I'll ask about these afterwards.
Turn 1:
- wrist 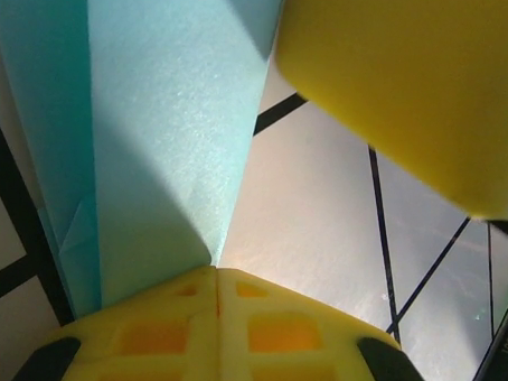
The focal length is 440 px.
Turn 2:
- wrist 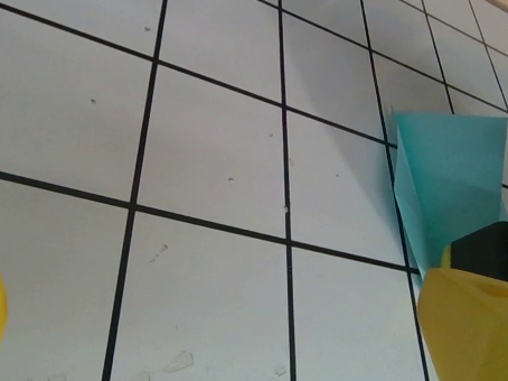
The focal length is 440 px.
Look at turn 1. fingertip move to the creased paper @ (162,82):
Left: 0.3 inches, up: 2.0 inches, back: 0.5 inches.
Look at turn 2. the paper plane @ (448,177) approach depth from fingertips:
8.4 inches.
